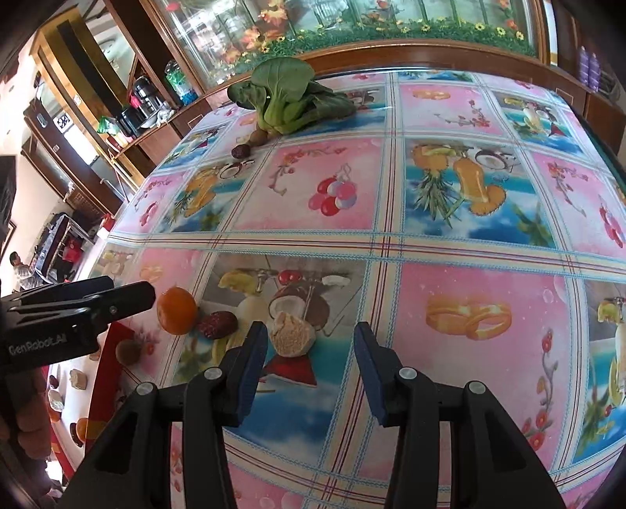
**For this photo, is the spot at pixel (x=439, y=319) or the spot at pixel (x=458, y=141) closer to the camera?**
spot at pixel (x=439, y=319)

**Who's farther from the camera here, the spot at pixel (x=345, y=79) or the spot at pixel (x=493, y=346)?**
spot at pixel (x=345, y=79)

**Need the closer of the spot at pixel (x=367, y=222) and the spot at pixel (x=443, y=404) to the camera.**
spot at pixel (x=443, y=404)

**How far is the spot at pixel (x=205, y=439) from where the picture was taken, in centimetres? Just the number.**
4.6

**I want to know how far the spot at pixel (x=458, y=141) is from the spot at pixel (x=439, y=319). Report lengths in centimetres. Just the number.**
17.4

